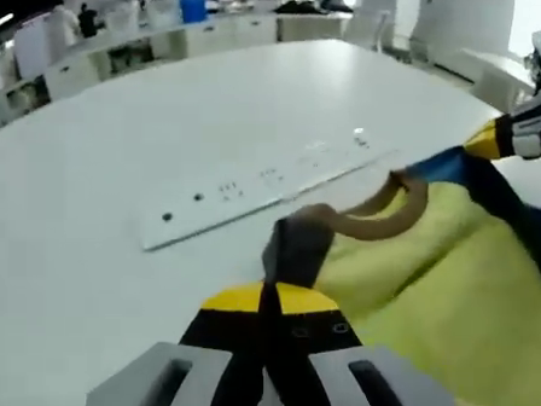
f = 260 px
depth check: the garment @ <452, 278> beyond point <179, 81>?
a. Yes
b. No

b

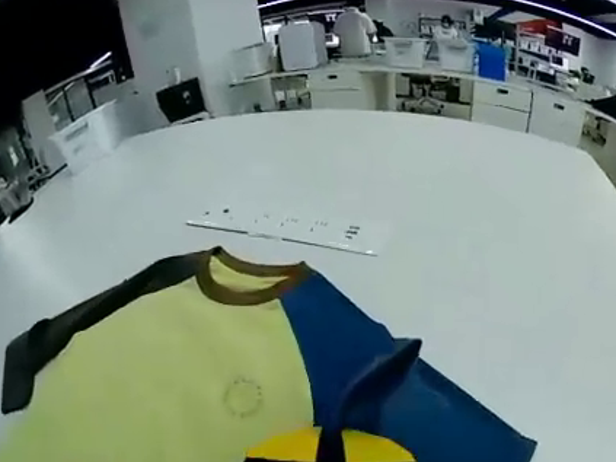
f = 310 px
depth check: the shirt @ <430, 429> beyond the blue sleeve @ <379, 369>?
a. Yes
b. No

a

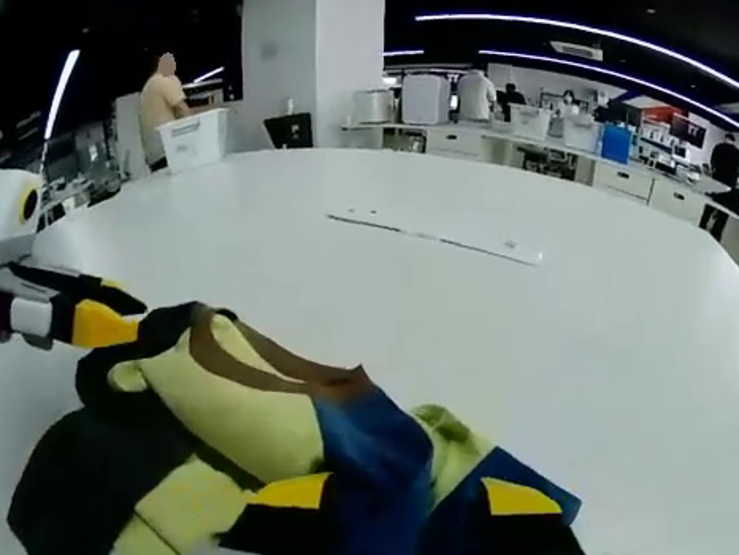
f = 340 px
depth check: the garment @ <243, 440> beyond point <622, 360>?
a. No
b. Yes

a

